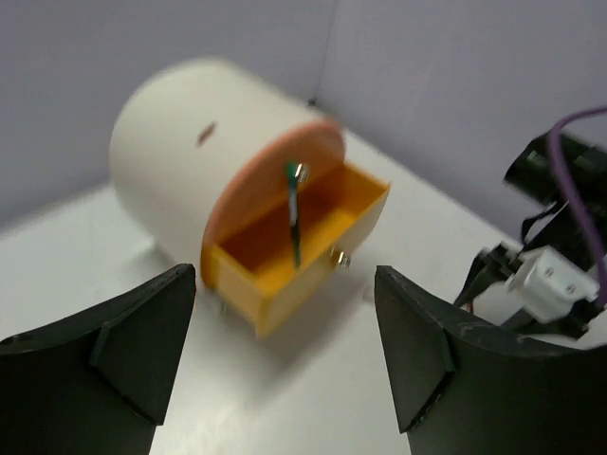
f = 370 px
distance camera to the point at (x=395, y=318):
0.115 metres.
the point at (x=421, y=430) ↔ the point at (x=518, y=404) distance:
0.044 metres.
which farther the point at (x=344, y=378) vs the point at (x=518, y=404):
The point at (x=344, y=378).
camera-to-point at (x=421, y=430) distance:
0.092 metres.
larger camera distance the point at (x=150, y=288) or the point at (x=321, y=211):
The point at (x=321, y=211).
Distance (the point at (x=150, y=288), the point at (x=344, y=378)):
0.400 metres.
